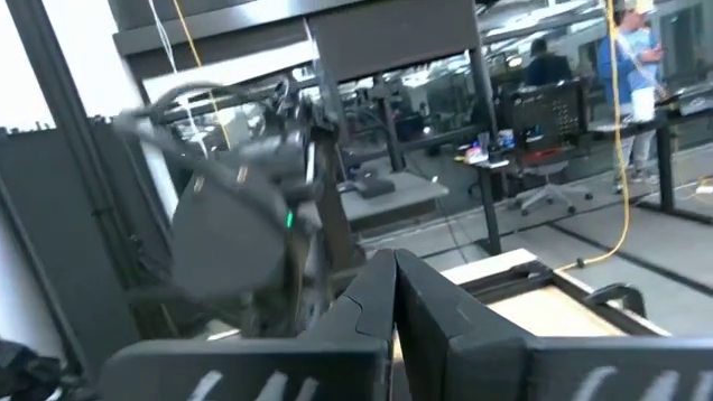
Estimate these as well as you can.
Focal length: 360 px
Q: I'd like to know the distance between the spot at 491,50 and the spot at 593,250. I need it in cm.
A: 210.3
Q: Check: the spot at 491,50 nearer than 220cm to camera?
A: No
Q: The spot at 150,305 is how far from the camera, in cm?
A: 61.2
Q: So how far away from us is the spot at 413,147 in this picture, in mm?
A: 3539
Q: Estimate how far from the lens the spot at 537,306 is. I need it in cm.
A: 63.0
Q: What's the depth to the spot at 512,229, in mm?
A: 3117
